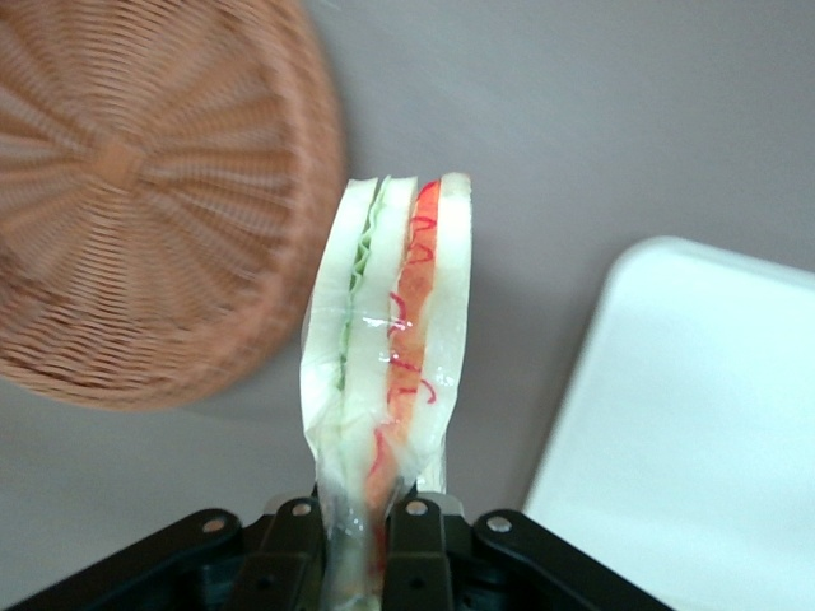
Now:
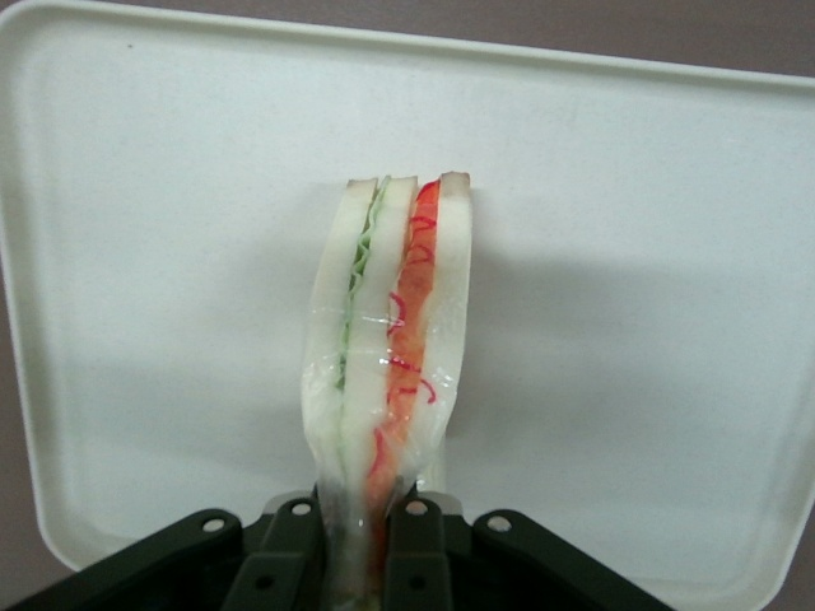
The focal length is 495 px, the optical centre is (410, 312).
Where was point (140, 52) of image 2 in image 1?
[700, 263]
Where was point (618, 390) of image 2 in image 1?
out of view
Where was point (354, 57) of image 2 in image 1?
out of view
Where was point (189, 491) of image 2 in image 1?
[607, 538]
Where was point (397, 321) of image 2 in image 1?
moved
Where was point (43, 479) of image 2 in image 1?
hidden
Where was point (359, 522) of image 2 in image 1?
moved
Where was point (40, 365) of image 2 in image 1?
[543, 438]
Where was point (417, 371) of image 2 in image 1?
moved
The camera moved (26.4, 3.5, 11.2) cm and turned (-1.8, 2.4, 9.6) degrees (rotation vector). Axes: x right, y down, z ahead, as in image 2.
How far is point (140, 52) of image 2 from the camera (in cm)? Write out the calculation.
In image 1: (700, 263)
Lens distortion: small
Without the rotation = (700, 263) rotated by (1.8, -2.4, -9.6) degrees = (661, 203)
Disparity in x = 661 − 140 = 521 px
Pixels from centre = 661 − 410 = 251 px
Depth = (focal length × move right − pixels from centre × move ahead) ÷ disparity = (495 × 26.4 − 251 × 11.2) ÷ 521 = (13068 − 2811.2) ÷ 521 = 10256.8 ÷ 521 = 19.7 cm
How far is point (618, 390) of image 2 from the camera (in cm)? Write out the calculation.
In image 1: out of view, so can't triangulate
Depth ≈ 23.4 cm
